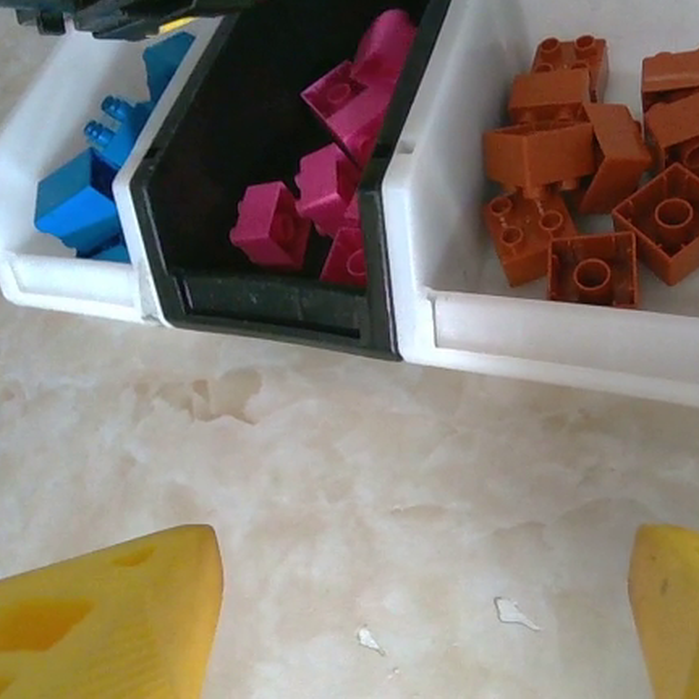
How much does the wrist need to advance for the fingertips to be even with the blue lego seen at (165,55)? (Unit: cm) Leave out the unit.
30.1
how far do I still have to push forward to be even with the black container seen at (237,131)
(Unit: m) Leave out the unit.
0.242
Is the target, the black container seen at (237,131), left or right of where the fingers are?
left
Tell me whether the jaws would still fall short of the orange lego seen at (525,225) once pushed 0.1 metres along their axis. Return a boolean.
true
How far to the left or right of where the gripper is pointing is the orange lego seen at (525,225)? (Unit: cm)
4.1 right
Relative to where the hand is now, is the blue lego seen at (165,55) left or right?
left
